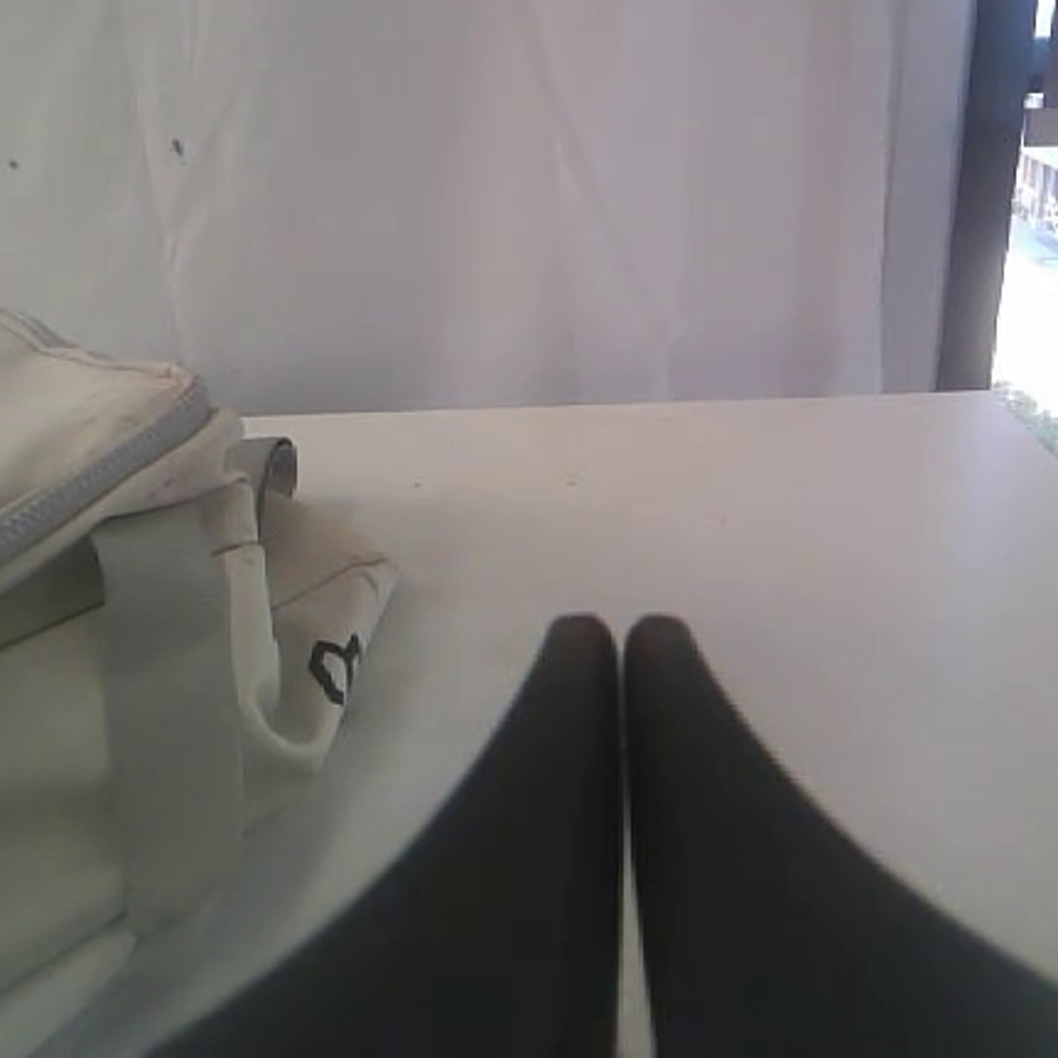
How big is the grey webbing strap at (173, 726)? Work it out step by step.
Actual size ≈ 12.9 cm
Edge pixels: (156, 510), (188, 912)
Size in the image = √((188 - 156)² + (912 - 510)²) = 403 px
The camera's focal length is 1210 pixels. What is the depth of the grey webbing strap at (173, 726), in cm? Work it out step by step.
Depth = focal length · actual size / size in the image = 1210 · 12.9 / 403 = 38.7 cm
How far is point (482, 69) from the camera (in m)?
0.737
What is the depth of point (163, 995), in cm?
35.4
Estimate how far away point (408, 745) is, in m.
0.459
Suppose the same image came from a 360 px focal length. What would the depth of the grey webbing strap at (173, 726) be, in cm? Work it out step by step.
Depth = focal length · actual size / size in the image = 360 · 12.9 / 403 = 11.5 cm
